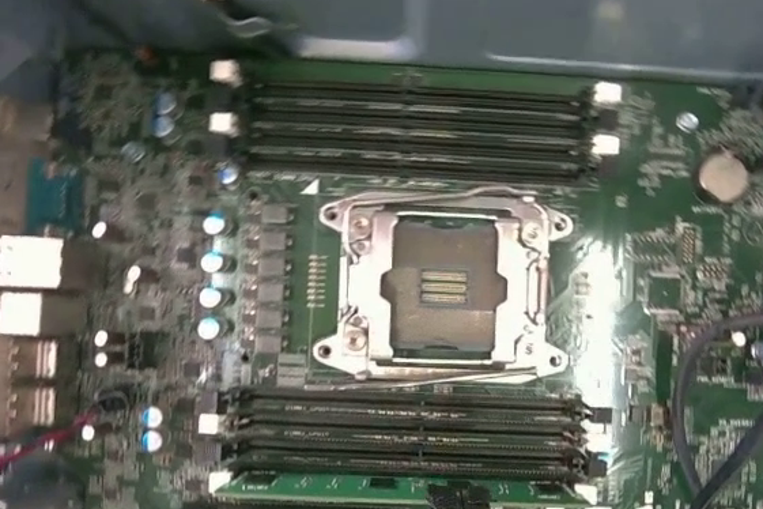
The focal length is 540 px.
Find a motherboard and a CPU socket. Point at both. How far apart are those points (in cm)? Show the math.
Motherboard: at (376, 283), depth ≈ 21.3 cm
CPU socket: at (442, 287), depth ≈ 21.9 cm
Gap across the image ≈ 2.7 cm
Depth gap = 21.9 − 21.3 = 0.6 cm
Total distance = √(gap across the image² + depth gap²) = √(2.7² + 0.6²) = 2.8 cm
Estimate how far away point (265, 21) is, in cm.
19.8
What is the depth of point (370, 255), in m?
0.213
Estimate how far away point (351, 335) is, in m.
0.212
